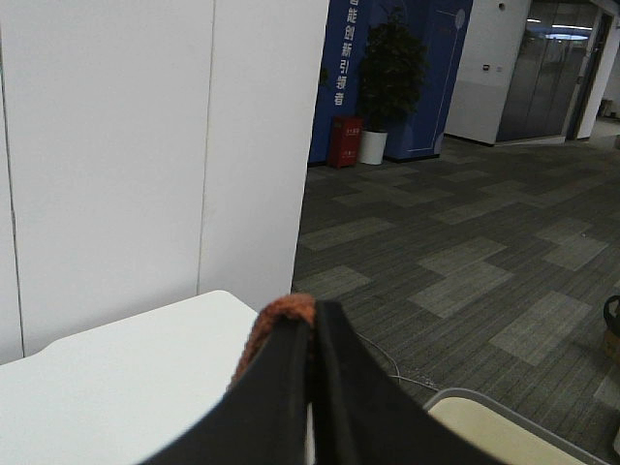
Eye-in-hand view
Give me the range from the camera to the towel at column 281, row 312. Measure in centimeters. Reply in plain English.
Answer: The towel at column 281, row 312 has a depth from the camera of 10.9 cm.
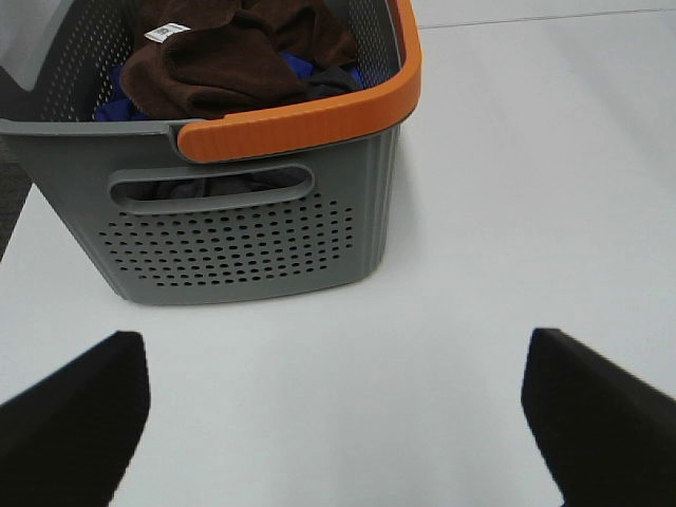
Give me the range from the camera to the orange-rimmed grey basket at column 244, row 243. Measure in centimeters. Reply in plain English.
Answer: The orange-rimmed grey basket at column 244, row 243 has a depth from the camera of 36.1 cm.
